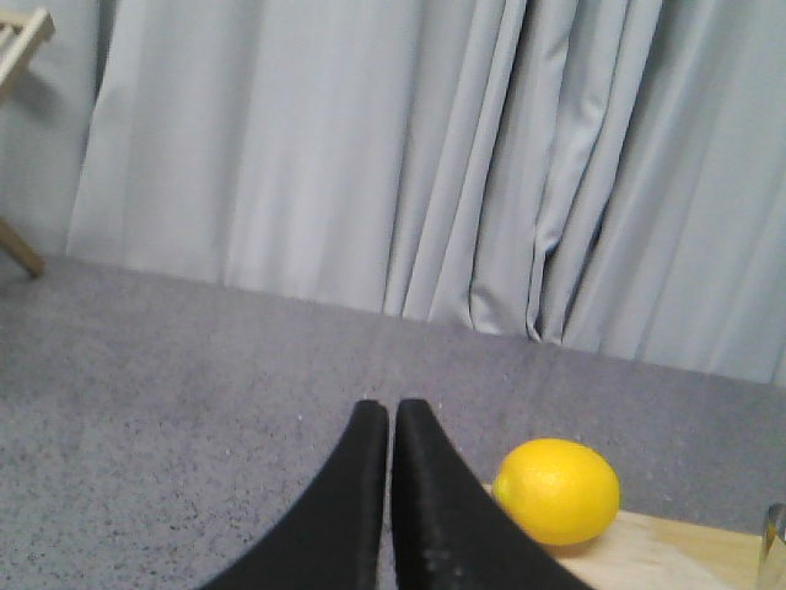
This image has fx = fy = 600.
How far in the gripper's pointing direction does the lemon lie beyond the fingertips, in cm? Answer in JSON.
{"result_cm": 20.7}
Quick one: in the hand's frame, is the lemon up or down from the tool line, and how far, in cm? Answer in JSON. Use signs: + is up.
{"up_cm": -18.4}
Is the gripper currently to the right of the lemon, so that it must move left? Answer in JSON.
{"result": false}
